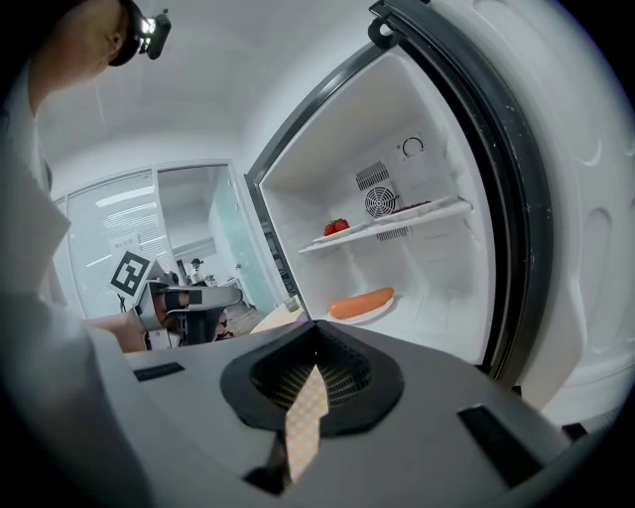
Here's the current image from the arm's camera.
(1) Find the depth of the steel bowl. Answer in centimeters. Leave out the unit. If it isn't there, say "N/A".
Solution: N/A
